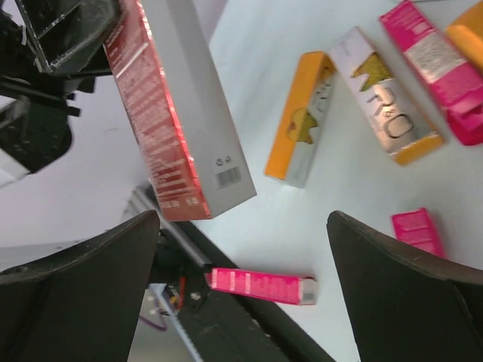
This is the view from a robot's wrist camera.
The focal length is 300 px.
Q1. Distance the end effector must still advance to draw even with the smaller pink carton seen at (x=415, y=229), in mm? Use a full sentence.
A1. In the gripper's forward direction, the gap from the tips to the smaller pink carton seen at (x=415, y=229) measures 59mm.

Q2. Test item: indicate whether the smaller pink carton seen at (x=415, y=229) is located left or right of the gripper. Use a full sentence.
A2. Relative to my fingers, the smaller pink carton seen at (x=415, y=229) is on my right.

